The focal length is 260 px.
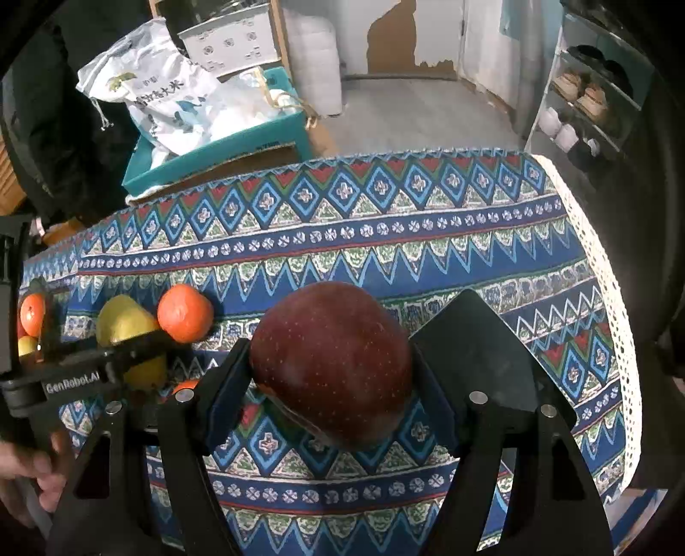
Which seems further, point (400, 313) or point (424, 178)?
point (424, 178)

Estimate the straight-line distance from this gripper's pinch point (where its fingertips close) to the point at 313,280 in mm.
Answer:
94

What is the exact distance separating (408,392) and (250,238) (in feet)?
0.629

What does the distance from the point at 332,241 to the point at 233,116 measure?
0.340m

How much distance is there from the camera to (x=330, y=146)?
52.1cm

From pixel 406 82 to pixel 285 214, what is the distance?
145.5cm

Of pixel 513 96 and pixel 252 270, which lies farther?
pixel 513 96

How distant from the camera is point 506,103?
96.7 centimetres

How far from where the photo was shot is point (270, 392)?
0.298ft

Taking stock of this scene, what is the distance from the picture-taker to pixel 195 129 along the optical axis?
38.8 cm

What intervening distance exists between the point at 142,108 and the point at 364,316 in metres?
0.538

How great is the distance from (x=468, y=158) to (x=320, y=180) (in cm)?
15.9

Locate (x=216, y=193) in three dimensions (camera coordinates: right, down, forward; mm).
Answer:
(-119, -87, 246)

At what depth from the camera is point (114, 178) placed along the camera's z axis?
0.505 meters

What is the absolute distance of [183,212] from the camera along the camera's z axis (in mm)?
245

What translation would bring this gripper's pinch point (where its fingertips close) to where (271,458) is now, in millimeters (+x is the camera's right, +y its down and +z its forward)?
(-44, 93, 23)

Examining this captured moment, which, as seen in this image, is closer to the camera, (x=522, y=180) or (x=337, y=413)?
(x=337, y=413)

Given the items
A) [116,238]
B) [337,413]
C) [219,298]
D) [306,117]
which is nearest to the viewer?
[337,413]

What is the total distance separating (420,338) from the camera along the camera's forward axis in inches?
7.00

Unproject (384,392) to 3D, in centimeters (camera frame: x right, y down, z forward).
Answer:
(1.8, 3.9, 8.2)

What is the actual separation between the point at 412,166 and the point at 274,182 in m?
0.135

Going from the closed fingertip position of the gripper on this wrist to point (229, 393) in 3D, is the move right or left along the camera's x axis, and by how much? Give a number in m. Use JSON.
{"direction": "left", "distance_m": 0.036}

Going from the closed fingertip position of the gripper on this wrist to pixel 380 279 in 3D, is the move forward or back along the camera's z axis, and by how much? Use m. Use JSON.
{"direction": "forward", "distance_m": 0.081}

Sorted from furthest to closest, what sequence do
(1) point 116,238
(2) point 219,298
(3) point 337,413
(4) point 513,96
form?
(4) point 513,96, (1) point 116,238, (2) point 219,298, (3) point 337,413

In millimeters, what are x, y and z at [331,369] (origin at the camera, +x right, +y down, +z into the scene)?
(0, 29, 80)

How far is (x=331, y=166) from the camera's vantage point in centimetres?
24.2

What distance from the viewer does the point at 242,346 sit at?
4.10 inches
